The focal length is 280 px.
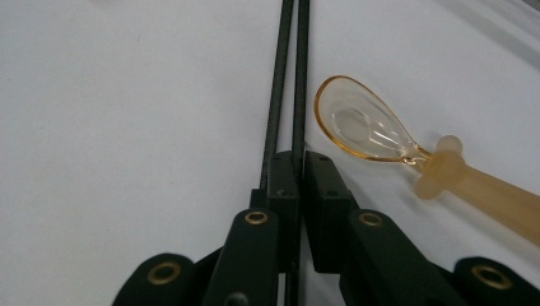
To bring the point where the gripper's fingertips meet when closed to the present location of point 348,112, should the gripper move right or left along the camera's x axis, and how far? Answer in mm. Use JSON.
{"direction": "right", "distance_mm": 25}

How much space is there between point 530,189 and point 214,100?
5.24 inches

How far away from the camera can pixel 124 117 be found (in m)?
0.123

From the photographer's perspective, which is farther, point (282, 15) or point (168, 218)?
point (282, 15)

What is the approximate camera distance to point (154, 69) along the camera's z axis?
13.1 centimetres

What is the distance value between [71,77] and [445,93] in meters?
0.173

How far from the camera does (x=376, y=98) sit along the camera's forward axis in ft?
0.396

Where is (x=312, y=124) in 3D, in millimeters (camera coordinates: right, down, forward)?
(18, -12, 118)

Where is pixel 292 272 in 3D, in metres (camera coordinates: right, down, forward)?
(0.007, 0.035, 0.081)

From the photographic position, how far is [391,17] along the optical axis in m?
0.137

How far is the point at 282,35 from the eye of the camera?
134 millimetres

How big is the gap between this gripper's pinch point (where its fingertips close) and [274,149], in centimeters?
1.1

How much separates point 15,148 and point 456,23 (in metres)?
0.212

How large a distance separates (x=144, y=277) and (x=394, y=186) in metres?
0.091

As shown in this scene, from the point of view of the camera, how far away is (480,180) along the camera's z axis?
0.336 ft

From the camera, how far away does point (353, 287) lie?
0.213ft

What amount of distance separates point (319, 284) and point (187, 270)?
4.3 cm

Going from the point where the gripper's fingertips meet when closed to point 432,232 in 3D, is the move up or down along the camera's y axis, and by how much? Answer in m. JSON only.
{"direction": "down", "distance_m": 0.023}

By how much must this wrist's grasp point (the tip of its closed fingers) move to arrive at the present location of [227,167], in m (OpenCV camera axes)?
(-0.026, -0.001, 0.000)

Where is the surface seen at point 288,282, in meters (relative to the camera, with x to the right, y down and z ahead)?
(0.005, 0.038, 0.081)

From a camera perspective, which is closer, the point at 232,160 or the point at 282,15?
the point at 232,160

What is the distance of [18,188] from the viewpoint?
0.373ft

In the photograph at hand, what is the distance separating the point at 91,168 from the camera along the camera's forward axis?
0.115 m

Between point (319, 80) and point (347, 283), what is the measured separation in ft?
0.283

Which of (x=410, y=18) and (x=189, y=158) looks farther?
(x=410, y=18)
